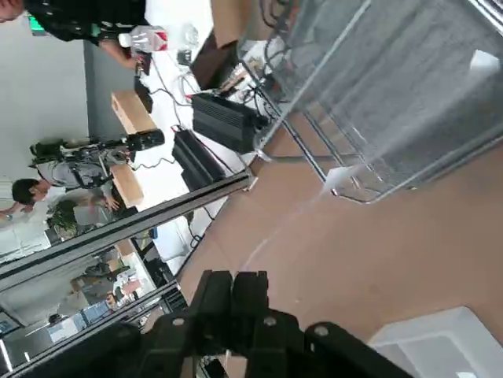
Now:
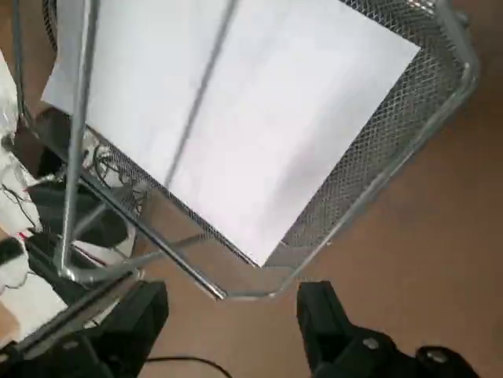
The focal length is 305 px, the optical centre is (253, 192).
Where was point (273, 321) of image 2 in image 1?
[346, 239]
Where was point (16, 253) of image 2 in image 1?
[159, 142]
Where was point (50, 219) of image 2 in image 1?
[201, 122]
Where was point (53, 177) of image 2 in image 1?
[211, 91]
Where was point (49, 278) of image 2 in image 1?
[184, 165]
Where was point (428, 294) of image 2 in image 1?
[476, 247]
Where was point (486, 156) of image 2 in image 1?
out of view
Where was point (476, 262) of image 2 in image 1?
out of view
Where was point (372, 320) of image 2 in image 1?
[425, 257]
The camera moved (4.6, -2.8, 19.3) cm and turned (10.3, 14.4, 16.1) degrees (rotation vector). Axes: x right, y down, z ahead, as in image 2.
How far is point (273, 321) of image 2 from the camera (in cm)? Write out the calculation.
In image 1: (346, 239)
Lens distortion: small
Without the rotation = (346, 239) rotated by (-10.3, -14.4, -16.1) degrees = (286, 276)
Parallax in y = 276 - 321 = -45 px
Pixels from centre = 276 - 192 = 84 px
Depth = (focal length * move down - pixels from centre * move ahead) / parallax = (305 * (-2.8) - 84 * 19.3) / (-45) = (-854 - 1621.2) / (-45) = -2475.2 / (-45) = 55.0 cm
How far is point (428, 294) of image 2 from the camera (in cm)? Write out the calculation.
In image 1: (476, 247)
Lens distortion: small
Without the rotation = (476, 247) rotated by (-10.3, -14.4, -16.1) degrees = (392, 245)
Parallax in y = 245 - 294 = -49 px
Pixels from centre = 245 - 192 = 53 px
Depth = (focal length * move down - pixels from centre * move ahead) / parallax = (305 * (-2.8) - 53 * 19.3) / (-49) = (-854 - 1022.9) / (-49) = -1876.9 / (-49) = 38.3 cm
